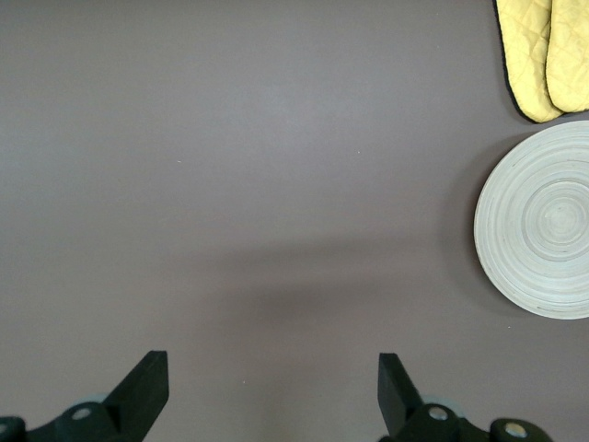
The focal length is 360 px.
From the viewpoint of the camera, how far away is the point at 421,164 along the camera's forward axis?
552mm

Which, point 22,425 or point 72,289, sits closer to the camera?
point 22,425

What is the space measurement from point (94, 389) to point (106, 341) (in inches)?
3.73

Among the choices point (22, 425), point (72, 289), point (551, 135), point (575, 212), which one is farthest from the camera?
point (72, 289)

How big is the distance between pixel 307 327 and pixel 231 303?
13.3 centimetres

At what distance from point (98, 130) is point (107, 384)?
0.433 metres

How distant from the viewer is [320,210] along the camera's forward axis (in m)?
0.565

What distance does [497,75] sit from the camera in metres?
0.530

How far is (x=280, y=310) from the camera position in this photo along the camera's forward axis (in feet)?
1.936

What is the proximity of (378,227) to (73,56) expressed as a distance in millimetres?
540

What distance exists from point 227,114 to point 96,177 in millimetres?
235

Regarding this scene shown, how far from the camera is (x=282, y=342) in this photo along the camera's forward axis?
1.963 feet

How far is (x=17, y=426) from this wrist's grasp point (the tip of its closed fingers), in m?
0.095

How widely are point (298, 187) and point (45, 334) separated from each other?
0.503 m

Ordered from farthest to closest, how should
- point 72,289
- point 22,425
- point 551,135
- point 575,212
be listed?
point 72,289 > point 575,212 > point 551,135 > point 22,425

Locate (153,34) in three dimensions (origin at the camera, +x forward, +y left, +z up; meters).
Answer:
(0.532, 0.217, 0.287)

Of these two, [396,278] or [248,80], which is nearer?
[248,80]

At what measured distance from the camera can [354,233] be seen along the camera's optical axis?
56.9cm

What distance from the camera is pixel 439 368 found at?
601 millimetres

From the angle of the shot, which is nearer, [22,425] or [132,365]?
[22,425]

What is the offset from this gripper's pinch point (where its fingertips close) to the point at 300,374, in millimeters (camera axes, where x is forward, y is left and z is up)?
(443, -16, -192)

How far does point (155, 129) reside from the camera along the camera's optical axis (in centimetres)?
55.3

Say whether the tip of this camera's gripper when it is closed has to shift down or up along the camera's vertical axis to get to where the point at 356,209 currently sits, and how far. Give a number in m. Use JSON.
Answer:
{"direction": "up", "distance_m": 0.087}

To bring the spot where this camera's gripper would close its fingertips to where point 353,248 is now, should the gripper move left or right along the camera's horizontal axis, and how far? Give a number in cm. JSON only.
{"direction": "right", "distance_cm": 10.1}

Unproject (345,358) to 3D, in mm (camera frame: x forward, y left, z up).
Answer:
(601, -81, -226)

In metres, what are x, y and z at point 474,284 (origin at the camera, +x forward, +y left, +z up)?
(0.579, -0.289, -0.096)

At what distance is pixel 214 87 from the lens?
0.541 meters
